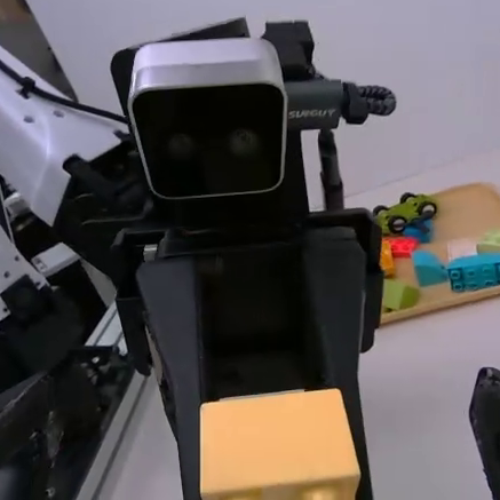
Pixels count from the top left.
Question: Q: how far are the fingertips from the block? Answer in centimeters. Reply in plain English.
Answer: The Euclidean distance from the gripper fingertips to the block is 0.9 centimetres.

